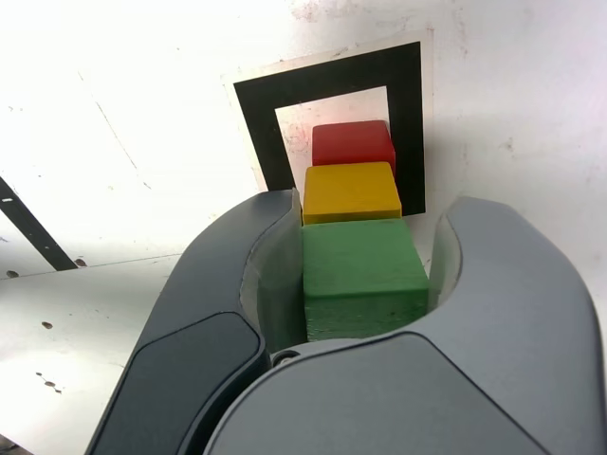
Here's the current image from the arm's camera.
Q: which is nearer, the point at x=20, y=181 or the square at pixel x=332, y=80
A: the square at pixel x=332, y=80
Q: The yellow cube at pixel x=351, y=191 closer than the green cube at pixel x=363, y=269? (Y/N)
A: N
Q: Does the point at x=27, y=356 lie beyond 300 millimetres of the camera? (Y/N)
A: Y
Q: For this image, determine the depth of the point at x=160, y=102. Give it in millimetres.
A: around 206 millimetres
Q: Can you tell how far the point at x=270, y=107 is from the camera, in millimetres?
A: around 206 millimetres
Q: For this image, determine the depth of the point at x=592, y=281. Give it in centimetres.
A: around 27.8 centimetres
